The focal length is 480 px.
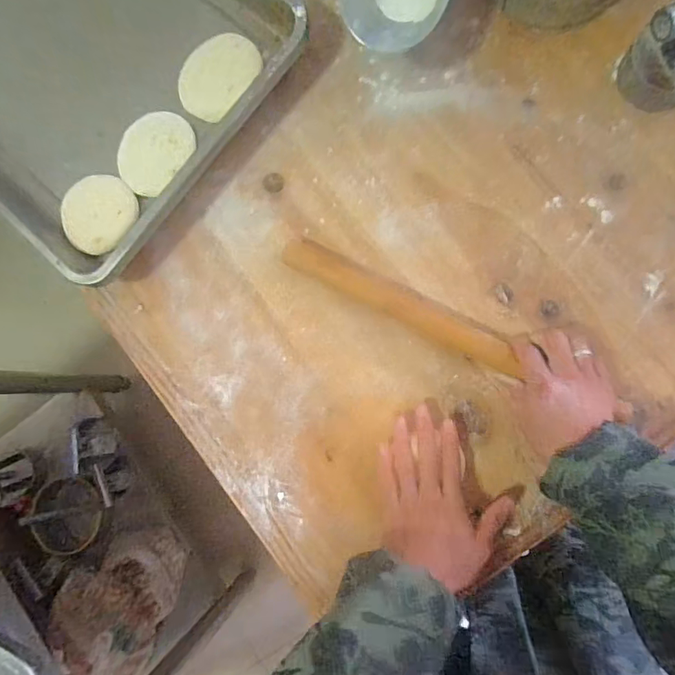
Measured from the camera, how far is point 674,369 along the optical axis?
497mm

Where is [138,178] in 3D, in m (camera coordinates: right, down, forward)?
(-0.238, -0.189, 0.591)

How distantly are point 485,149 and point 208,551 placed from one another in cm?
108.6

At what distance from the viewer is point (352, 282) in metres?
0.552

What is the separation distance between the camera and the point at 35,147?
66.1cm

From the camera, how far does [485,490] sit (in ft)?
1.663

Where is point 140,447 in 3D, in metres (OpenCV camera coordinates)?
(-0.490, 0.275, 1.198)

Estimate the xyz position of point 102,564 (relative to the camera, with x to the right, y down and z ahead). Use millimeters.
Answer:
(-529, 511, 1074)

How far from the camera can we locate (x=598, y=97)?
54.1 centimetres

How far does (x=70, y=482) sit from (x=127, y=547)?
0.206m

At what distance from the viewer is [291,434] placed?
0.550 m

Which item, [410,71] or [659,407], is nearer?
[659,407]

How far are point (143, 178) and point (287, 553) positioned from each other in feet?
1.546

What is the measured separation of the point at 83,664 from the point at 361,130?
1.177m

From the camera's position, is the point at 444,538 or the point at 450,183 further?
the point at 450,183

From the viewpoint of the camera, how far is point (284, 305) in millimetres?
565

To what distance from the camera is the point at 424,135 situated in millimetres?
564

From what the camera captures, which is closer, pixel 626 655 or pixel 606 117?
pixel 626 655

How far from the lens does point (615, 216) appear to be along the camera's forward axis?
1.706 feet

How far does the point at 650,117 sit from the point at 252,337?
0.500m

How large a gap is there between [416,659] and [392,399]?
0.254 meters
